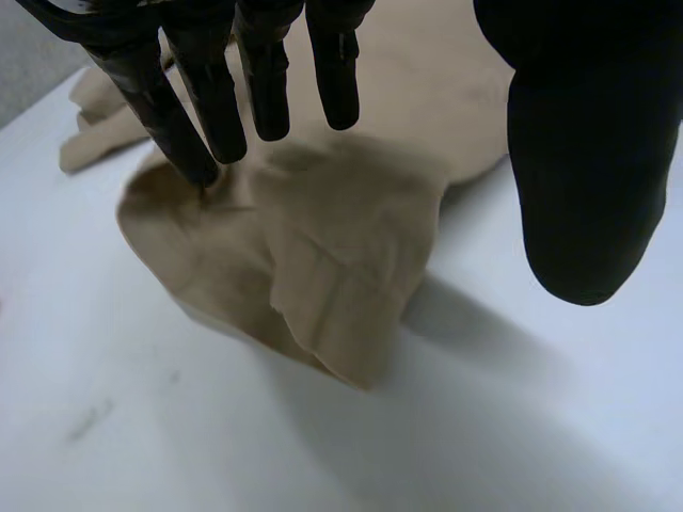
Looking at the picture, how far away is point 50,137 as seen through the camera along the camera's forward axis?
1.624 ft

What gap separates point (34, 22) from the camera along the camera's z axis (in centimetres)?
55.2

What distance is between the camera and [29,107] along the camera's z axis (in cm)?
58.5

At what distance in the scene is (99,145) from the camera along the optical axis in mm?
420

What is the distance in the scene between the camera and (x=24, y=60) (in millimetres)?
561

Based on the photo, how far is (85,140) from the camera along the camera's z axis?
42.8 centimetres
